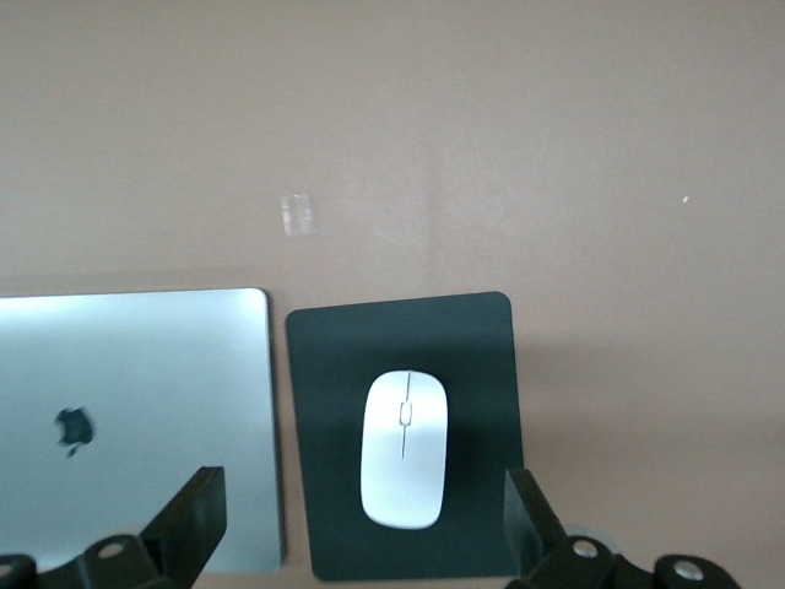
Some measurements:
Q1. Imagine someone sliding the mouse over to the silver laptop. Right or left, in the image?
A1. Left

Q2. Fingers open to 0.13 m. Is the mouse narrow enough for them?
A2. Yes

